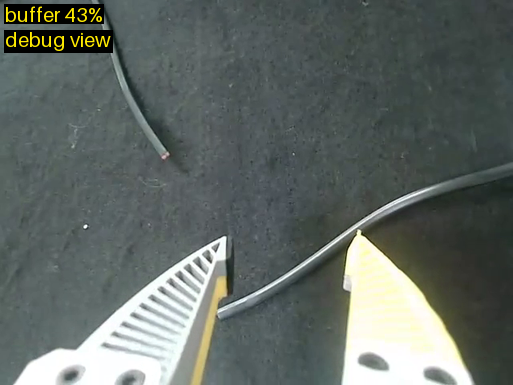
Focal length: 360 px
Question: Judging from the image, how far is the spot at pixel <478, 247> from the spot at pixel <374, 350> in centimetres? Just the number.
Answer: 8.7

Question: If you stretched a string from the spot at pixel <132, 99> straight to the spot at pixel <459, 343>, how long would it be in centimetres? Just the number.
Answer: 18.5

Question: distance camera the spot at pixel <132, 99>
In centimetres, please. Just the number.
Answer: 19.6

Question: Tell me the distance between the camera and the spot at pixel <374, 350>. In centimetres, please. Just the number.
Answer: 7.7

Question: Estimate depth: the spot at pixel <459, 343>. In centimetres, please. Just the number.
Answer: 13.5

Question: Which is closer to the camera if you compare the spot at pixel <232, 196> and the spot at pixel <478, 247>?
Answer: spot at pixel <478, 247>

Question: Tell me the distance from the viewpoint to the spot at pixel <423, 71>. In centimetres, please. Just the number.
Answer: 15.7

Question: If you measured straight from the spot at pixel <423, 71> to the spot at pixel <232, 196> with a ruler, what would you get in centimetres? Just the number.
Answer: 10.0

